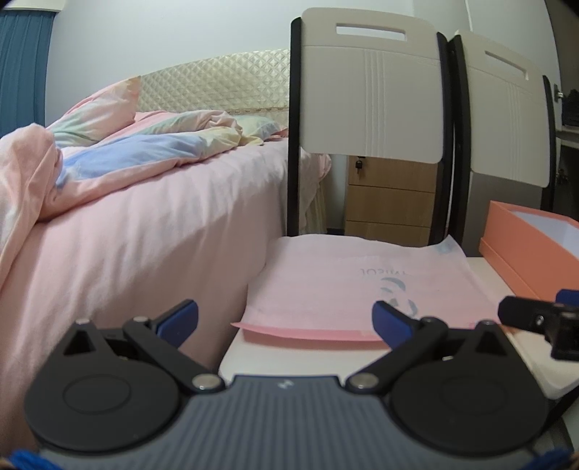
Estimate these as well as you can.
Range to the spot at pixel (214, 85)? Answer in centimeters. 122.9 cm
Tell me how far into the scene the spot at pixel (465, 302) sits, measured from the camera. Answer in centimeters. 35.0 cm
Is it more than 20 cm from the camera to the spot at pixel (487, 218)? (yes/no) Yes
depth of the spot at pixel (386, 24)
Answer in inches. 15.9 in
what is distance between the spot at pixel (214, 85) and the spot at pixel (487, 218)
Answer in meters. 1.376 m
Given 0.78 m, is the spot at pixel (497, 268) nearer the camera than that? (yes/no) Yes
